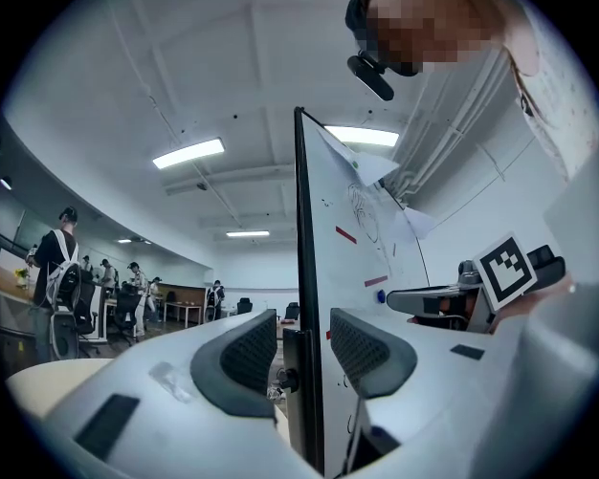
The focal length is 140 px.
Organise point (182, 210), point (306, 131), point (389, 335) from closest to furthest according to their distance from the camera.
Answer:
point (389, 335) < point (306, 131) < point (182, 210)

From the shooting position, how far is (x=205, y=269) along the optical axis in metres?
4.638

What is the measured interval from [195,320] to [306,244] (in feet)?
17.424

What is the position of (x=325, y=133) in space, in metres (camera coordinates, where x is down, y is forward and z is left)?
(-0.354, 0.412, -0.086)

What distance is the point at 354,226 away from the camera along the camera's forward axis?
296mm

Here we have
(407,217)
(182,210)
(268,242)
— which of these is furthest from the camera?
(268,242)

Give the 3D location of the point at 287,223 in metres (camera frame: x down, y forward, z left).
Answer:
(-0.498, 4.375, 0.366)

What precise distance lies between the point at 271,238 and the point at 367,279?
4.607 m

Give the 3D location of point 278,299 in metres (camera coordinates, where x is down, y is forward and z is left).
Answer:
(1.809, 4.115, 0.618)

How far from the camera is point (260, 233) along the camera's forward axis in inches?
172.18

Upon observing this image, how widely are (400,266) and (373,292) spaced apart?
10.24 inches

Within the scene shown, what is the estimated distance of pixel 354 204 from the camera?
1.105 feet

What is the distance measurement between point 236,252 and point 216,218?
138.1 cm

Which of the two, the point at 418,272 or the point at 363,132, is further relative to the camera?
the point at 363,132

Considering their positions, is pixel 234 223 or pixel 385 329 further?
pixel 234 223

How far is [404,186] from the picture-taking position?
2232 mm

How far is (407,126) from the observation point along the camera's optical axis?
1.303 metres

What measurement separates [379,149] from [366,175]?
2.422 metres

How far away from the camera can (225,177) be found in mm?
2690

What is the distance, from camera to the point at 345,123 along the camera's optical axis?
190.3 centimetres

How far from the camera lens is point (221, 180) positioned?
8.987ft

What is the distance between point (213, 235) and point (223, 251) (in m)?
0.676

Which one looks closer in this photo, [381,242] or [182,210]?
[381,242]
